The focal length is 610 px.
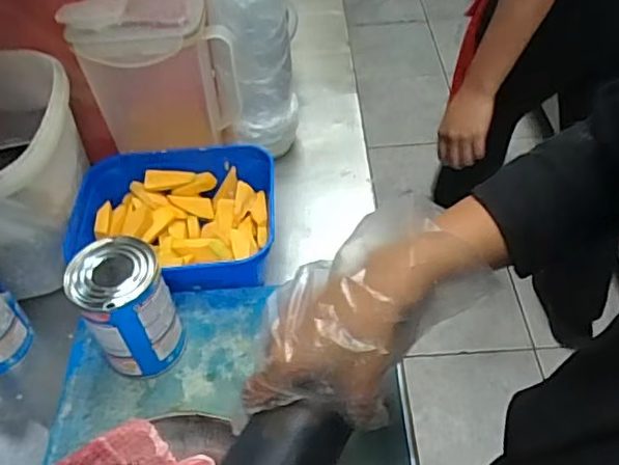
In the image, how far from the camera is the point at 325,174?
731 mm

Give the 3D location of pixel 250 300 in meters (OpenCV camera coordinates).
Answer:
(-0.057, 0.066, 0.588)

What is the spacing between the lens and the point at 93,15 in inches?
22.17

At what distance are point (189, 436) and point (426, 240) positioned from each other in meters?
0.266

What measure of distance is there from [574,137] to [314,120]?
0.445 metres

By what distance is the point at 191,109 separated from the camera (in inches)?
25.59

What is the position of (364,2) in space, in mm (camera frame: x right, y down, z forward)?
(237, -992, 2621)

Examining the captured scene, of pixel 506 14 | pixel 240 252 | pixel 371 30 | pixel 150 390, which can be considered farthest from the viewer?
pixel 371 30

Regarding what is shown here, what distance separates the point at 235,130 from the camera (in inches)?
27.14

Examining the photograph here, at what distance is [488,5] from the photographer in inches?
42.48

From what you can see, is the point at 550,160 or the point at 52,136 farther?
the point at 52,136

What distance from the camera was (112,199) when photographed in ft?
2.173

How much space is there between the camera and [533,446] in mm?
253

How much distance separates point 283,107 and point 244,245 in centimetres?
17.0

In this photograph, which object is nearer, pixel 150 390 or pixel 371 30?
pixel 150 390

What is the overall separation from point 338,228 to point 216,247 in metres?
0.143

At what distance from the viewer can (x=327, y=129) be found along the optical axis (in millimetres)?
794

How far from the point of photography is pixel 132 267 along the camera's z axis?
1.633ft

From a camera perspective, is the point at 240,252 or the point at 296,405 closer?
the point at 296,405

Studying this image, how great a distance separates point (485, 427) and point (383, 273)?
1.135 m

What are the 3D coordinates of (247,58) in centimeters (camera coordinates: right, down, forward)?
(-6.4, -17.8, 62.3)

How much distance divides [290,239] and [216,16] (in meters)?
0.239

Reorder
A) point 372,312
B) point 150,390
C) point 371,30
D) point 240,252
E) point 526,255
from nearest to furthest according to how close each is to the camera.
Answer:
1. point 372,312
2. point 526,255
3. point 150,390
4. point 240,252
5. point 371,30
